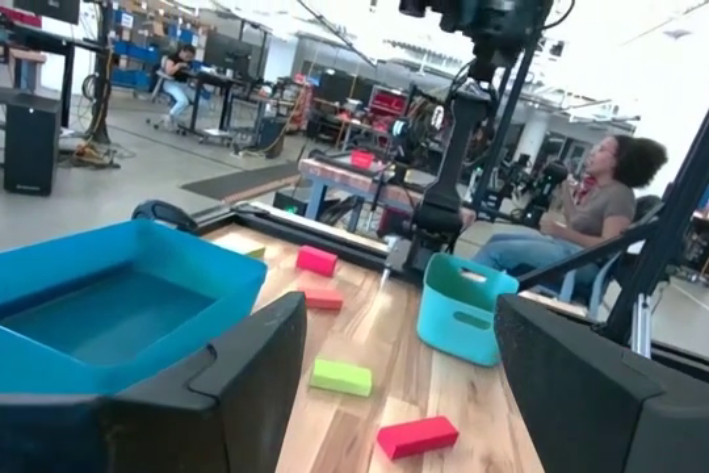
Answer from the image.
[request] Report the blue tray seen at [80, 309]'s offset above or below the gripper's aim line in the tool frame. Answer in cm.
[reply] The TCP, moving up or down in the gripper frame to center on the blue tray seen at [80, 309], needs to go 15.9 centimeters down.
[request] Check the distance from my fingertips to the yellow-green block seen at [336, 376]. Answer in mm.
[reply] About 343 millimeters straight-line.
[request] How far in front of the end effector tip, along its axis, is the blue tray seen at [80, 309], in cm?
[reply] Approx. 28.5 centimeters.
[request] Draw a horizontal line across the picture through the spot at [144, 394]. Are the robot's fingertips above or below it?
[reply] In the picture, the robot's fingertips are above the spot at [144, 394].
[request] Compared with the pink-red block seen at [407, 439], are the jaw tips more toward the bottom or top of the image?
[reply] The jaw tips are closer to the top edge than the pink-red block seen at [407, 439].
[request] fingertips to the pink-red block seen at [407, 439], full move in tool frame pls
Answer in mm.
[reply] Move 22 millimeters right, 236 millimeters down and 194 millimeters forward.
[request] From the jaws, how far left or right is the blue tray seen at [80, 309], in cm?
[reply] Approximately 30.9 centimeters left.
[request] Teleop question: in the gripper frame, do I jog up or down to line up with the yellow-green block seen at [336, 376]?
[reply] Shift down.
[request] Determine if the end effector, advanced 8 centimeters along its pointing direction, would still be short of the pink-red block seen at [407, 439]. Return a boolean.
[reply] true
